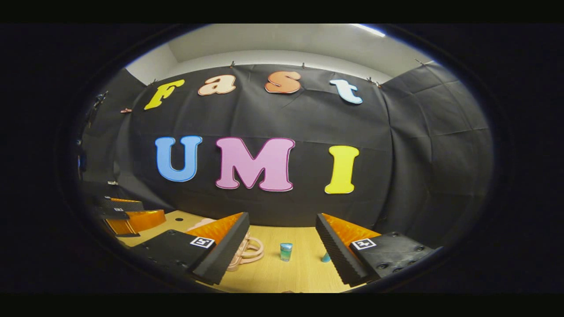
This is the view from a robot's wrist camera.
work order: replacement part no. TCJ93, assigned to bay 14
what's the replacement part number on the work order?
the replacement part number is TCJ93.

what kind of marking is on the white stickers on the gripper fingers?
black and white square tag patterns

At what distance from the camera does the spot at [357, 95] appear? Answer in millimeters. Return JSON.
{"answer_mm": 564}

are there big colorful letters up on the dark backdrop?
yes, there are colorful letters on it.

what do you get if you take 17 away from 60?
43

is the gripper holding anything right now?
no, its jaws are open with nothing held between them.

